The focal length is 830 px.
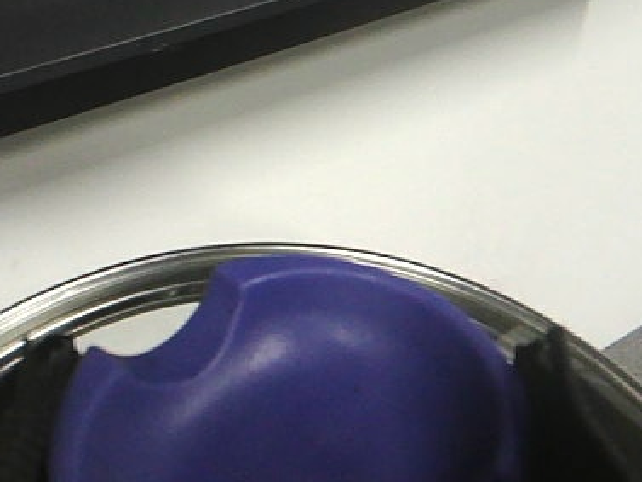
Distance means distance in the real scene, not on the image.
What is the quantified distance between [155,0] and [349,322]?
237 millimetres

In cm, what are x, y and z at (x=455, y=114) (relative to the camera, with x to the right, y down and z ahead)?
(7.8, -7.3, 48.2)

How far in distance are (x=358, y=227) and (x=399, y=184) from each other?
0.113 ft

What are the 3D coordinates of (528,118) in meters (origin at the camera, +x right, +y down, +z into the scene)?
(0.128, -0.075, 0.512)

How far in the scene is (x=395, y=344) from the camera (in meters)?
0.105

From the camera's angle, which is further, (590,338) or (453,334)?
(590,338)

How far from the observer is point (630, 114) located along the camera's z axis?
55.7 centimetres

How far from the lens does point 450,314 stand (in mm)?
107

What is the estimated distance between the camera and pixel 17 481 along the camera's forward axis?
8.6 centimetres

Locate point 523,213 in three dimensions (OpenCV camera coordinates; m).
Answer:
(0.129, -0.018, 0.537)

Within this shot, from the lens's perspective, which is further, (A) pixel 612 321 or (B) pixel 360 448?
(A) pixel 612 321

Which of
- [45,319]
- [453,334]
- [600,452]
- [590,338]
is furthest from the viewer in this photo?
[590,338]

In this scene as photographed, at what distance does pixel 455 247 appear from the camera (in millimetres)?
517

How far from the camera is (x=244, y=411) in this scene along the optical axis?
99mm

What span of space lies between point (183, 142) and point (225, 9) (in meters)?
0.096

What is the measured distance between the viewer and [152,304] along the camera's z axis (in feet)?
0.596

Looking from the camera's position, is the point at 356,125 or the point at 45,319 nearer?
the point at 45,319

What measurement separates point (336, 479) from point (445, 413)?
1.5cm

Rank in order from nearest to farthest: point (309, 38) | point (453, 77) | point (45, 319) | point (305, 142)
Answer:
1. point (45, 319)
2. point (309, 38)
3. point (305, 142)
4. point (453, 77)

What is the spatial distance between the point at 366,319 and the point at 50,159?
29.7cm

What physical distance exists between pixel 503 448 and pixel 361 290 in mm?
25

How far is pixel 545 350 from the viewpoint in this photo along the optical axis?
0.102 metres

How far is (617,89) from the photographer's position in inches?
21.35
